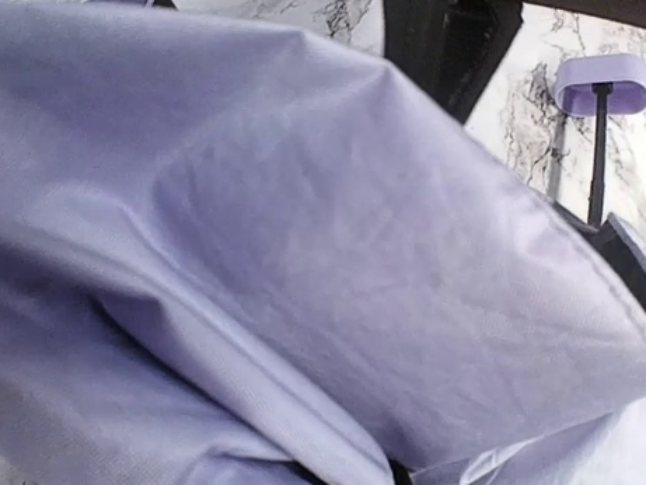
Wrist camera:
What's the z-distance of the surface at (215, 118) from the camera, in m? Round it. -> 0.05 m.
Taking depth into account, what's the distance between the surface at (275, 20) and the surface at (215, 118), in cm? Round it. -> 20 cm.
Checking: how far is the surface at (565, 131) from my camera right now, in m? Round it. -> 0.23 m.
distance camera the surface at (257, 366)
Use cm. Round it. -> 6 cm.
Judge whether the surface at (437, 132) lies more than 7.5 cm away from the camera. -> No.
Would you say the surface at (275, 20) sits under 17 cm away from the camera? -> No.
